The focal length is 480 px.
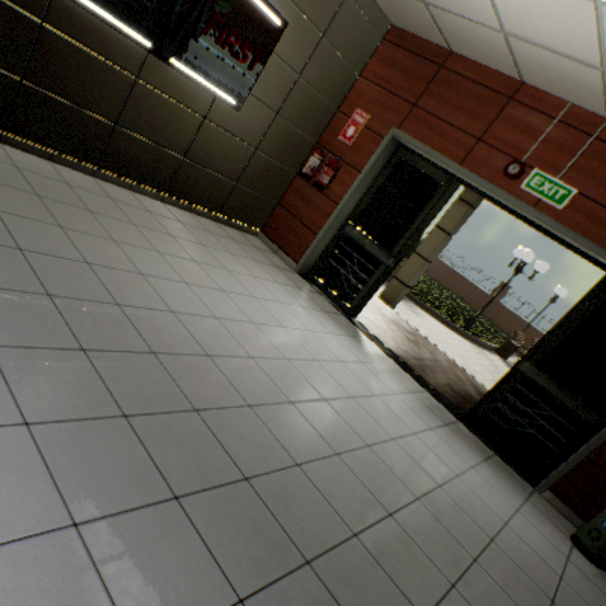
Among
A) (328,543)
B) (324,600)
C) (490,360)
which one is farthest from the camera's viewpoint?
(490,360)

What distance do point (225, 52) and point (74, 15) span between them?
1649mm

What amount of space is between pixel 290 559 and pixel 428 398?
401cm

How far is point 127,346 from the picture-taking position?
2.79 m

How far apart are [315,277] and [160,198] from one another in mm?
2545

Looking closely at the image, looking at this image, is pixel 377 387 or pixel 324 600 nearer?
pixel 324 600

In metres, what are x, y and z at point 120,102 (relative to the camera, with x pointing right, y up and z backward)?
(-1.89, 2.04, -4.95)

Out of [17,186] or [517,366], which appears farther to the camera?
[517,366]

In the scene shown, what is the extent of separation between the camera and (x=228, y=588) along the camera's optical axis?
70.3 inches

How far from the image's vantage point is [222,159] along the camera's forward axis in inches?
249

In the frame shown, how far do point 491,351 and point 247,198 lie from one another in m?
14.2

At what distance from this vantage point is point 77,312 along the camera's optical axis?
277 centimetres

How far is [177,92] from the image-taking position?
534cm

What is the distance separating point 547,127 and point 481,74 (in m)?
1.05

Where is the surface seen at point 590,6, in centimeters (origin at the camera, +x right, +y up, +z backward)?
(198, 206, -394)

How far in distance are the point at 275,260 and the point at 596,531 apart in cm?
478

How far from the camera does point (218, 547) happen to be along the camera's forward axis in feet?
6.31

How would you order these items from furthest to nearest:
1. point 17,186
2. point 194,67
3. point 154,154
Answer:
point 154,154 > point 194,67 > point 17,186

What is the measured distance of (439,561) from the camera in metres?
2.93

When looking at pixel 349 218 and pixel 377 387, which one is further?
pixel 349 218

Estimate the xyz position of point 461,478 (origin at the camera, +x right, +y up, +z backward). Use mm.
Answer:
(1361, -1553, -4328)

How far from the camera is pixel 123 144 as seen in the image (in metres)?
5.24

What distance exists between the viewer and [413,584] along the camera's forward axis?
2.57m
